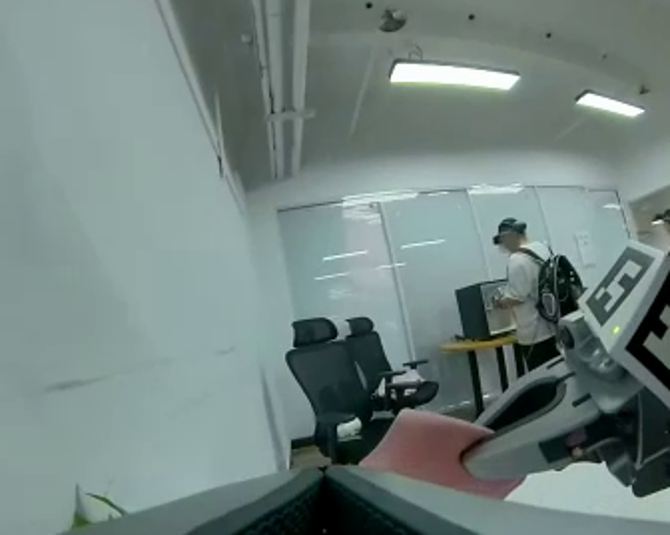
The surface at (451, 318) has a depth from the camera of 3.00 m.
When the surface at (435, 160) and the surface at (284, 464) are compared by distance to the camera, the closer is the surface at (284, 464).
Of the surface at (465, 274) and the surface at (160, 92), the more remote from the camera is the surface at (465, 274).
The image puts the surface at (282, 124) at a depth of 2.27 m.
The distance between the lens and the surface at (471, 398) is 2.85 m.
